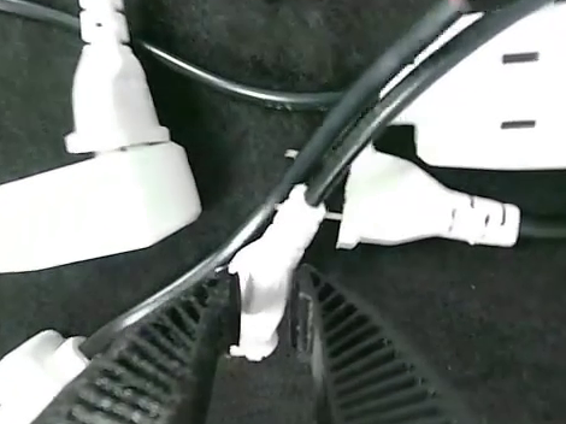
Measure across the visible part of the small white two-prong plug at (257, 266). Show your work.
Physical span ≈ 1.5 cm
Opposite edges: (233, 257), (291, 279)
Span in pixels = √((291 - 233)² + (279 - 257)²) = 62 px
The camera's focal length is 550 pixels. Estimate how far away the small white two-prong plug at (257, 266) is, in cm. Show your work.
Depth = focal length × physical span / span in pixels = 550 × 1.5 / 62 = 13.3 cm
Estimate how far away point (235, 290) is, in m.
0.125
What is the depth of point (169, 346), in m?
0.103
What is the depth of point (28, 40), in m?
0.146
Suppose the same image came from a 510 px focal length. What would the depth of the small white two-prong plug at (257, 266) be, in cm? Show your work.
Depth = focal length × physical span / span in pixels = 510 × 1.5 / 62 = 12.3 cm
